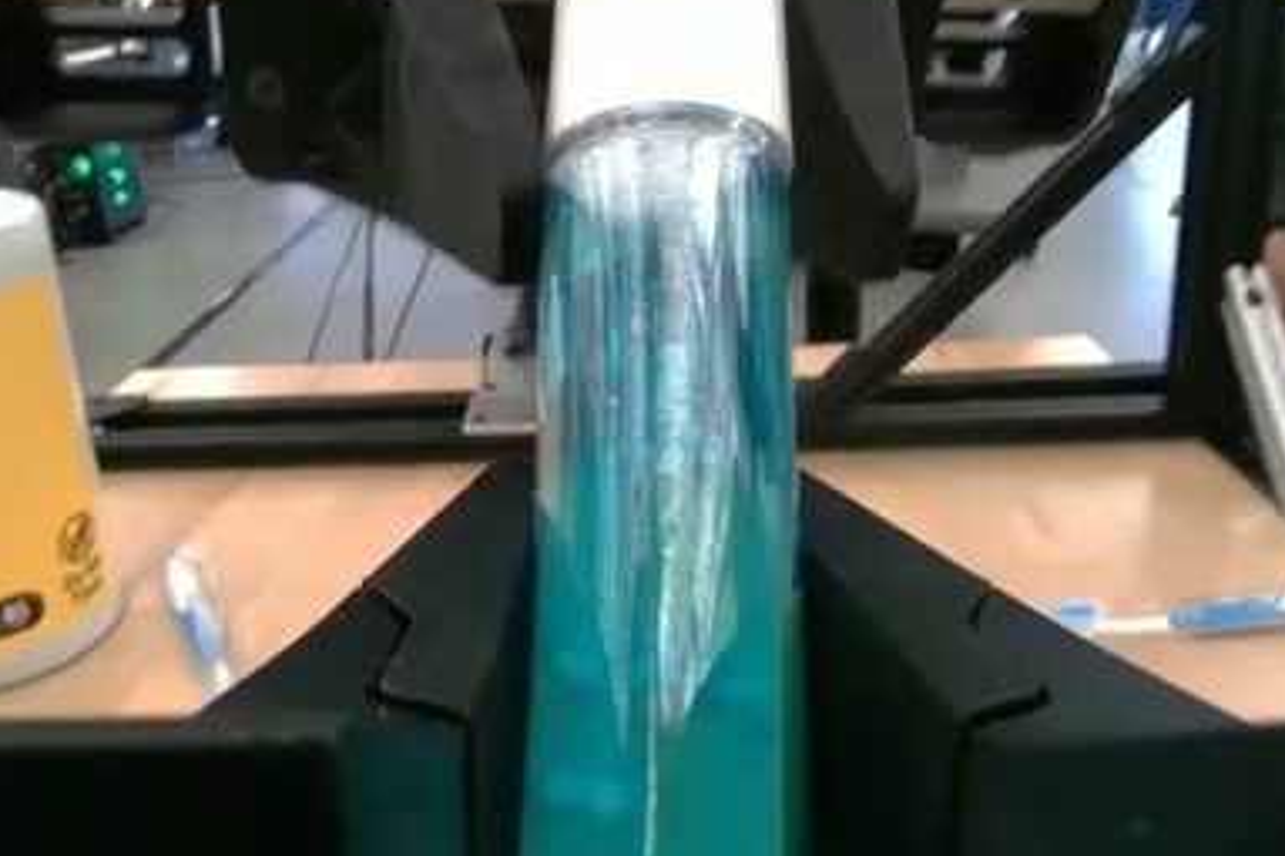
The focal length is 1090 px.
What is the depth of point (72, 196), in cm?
457.8
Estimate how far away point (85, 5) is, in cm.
16.4
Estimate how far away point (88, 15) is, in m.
0.164
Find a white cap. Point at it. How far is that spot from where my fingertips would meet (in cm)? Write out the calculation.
Where the fingertips would meet: pixel (633, 489), depth ≈ 11.0 cm
White cap: pixel (669, 5), depth ≈ 9.8 cm
Forward = object depth − fingertip depth = 9.8 − 11.0 = -1.2 cm
Right of the fingertips ≈ 0.2 cm
Down from the fingertips ≈ -4.5 cm
Total distance = √(forward² + right² + down²) = √((-1.2)² + 0.2² + (-4.5)²) = 4.7 cm
